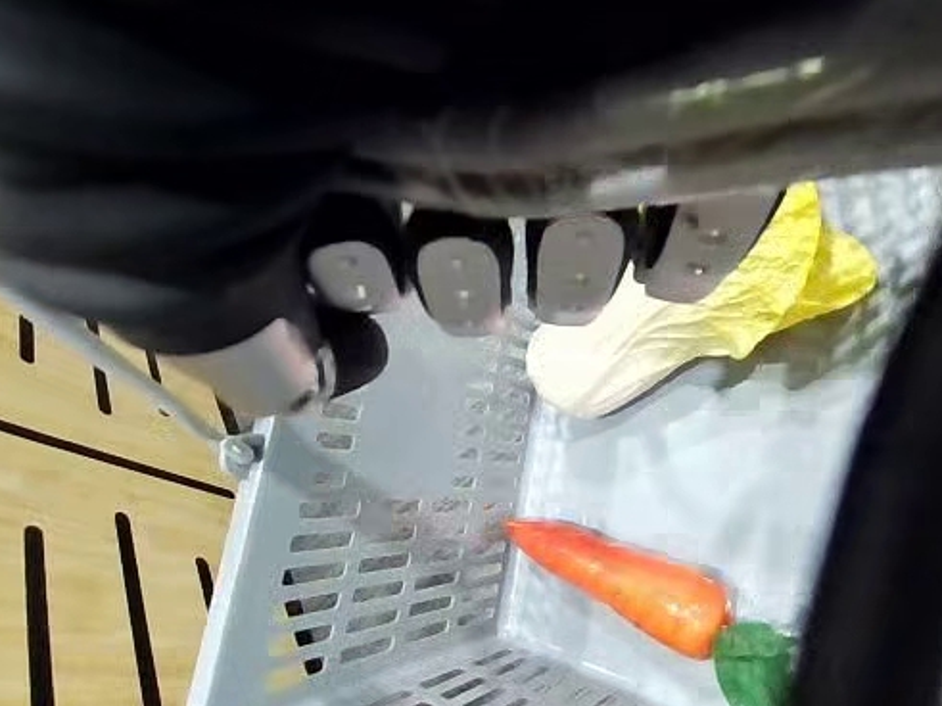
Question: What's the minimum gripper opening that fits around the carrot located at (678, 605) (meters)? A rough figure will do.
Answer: 0.03 m

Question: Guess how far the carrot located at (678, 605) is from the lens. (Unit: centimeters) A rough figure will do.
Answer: 28 cm

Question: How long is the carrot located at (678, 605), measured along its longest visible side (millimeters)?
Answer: 110 mm

